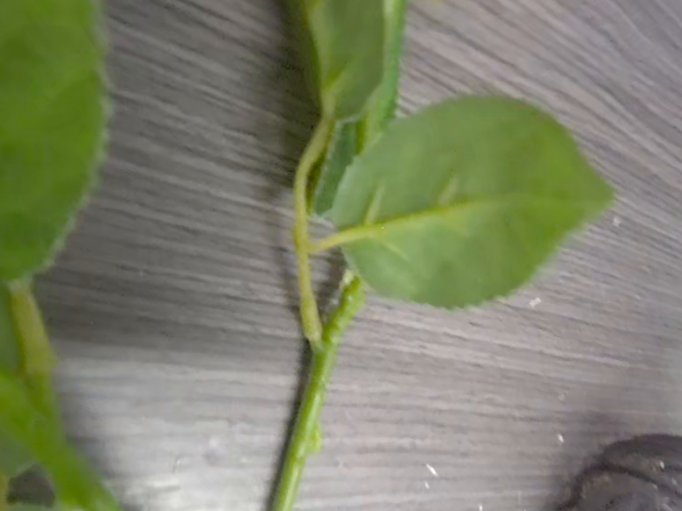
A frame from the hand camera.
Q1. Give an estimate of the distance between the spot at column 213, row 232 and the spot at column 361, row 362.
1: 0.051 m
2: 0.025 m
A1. 1: 0.051 m

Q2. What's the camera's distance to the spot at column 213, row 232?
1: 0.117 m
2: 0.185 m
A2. 1: 0.117 m

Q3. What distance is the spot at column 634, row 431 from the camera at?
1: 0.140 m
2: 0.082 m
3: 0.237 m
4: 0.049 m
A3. 3: 0.237 m

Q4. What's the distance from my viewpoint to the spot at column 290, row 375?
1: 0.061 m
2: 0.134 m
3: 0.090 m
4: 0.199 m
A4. 2: 0.134 m

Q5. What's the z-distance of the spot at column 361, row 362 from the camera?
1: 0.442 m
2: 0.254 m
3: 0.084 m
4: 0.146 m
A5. 4: 0.146 m

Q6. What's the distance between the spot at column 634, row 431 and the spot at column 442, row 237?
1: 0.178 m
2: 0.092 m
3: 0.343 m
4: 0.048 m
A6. 1: 0.178 m

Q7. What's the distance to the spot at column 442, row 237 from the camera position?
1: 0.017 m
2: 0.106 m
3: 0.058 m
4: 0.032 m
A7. 2: 0.106 m

